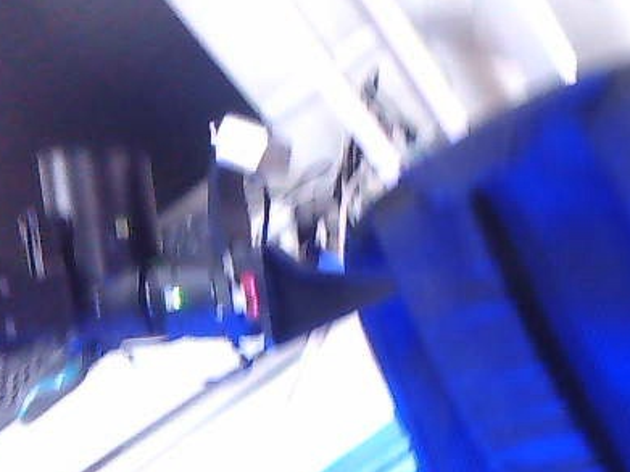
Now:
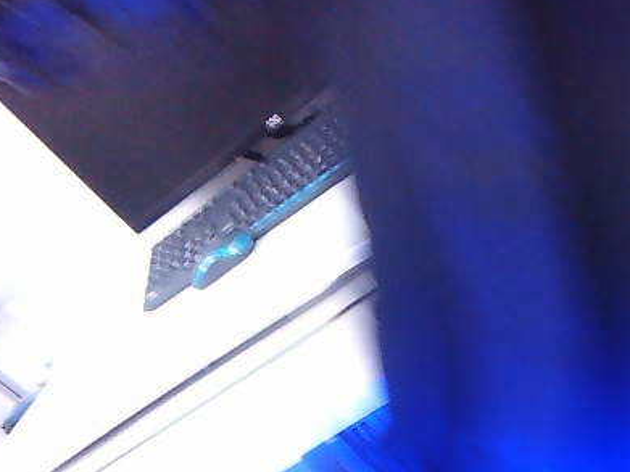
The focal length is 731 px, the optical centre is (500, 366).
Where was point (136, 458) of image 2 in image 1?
out of view
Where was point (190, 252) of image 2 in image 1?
[10, 387]
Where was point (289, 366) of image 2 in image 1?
out of view
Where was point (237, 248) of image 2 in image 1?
[63, 380]
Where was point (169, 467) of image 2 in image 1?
out of view
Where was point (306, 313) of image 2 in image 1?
[141, 442]
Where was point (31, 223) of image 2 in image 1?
out of view
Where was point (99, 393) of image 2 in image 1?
out of view
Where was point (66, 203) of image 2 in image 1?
out of view
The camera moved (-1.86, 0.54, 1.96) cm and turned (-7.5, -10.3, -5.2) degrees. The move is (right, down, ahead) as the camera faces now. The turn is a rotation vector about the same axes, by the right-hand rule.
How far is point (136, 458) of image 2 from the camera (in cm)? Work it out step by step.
Match in image 1: out of view, so can't triangulate
Depth by eye ≈ 81.6 cm
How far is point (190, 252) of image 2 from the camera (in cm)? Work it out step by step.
Match in image 1: (10, 387)
Lens distortion: small
Corrected for the turn = (10, 387) rotated by (7.5, 10.3, 5.2) degrees = (183, 258)
Disparity in x = 183 - 190 = -7 px, too small to triangulate
Depth by eye ≈ 100.5 cm
